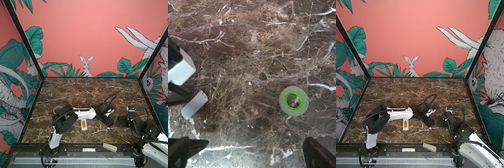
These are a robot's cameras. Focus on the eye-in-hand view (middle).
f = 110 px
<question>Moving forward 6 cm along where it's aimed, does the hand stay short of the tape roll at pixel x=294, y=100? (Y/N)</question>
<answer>Y</answer>
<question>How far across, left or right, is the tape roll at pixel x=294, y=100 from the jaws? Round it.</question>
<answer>9 cm right</answer>
